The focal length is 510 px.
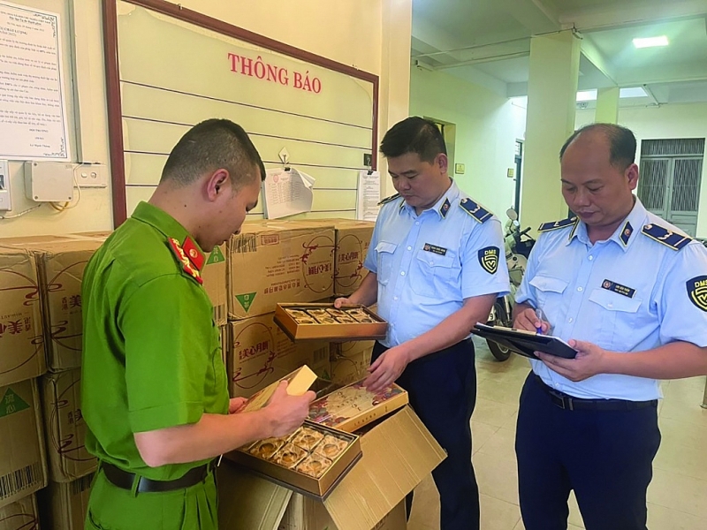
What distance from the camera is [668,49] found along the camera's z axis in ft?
20.1

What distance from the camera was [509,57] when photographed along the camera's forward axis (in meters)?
6.15

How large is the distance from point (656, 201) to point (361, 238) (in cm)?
986

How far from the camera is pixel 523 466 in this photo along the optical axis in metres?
1.52

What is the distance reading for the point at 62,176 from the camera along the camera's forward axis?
1.48 meters

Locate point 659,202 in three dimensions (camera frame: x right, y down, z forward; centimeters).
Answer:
(598, -122, 990)

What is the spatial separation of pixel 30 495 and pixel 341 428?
77 cm

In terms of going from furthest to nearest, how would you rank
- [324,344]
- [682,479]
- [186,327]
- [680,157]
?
[680,157] → [682,479] → [324,344] → [186,327]

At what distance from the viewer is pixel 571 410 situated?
1.37 m

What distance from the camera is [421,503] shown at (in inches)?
90.7

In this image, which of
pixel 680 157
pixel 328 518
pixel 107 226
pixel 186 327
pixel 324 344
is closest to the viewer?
pixel 186 327

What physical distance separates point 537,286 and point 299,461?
0.86 metres

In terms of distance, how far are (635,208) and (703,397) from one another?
2892 mm

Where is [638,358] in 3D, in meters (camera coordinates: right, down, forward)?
(0.69, 0.23, 1.22)

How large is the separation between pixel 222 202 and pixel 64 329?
1.76ft

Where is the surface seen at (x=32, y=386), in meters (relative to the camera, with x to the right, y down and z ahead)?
(-0.75, 0.29, 1.19)

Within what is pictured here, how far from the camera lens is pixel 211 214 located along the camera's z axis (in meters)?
1.02

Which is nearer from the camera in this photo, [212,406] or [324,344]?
[212,406]

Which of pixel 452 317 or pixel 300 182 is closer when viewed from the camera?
pixel 452 317

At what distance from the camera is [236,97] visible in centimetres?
202

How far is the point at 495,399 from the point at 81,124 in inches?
117

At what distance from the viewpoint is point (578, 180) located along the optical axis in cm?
135
